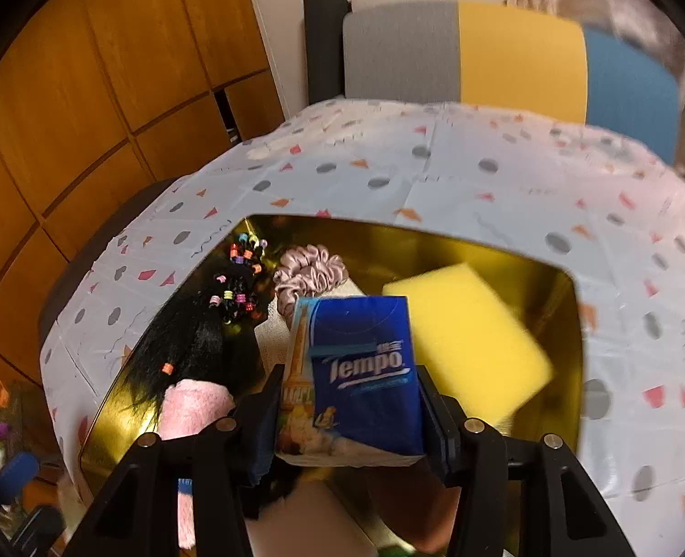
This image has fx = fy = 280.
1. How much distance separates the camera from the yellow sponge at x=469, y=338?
0.140 meters or so.
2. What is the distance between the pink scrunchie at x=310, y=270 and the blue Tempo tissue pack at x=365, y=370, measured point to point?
Somewhere around 0.095 meters.
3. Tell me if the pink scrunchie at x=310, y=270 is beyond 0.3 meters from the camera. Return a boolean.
false
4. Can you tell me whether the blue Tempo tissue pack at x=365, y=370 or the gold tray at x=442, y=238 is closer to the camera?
The closer one is the blue Tempo tissue pack.
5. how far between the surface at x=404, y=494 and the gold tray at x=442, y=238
Approximately 0.158 meters.
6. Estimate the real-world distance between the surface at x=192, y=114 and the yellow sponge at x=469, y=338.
Close to 1.137 meters.
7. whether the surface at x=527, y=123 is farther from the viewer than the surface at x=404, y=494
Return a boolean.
true
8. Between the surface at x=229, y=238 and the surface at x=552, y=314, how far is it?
It comes to 0.272 meters.
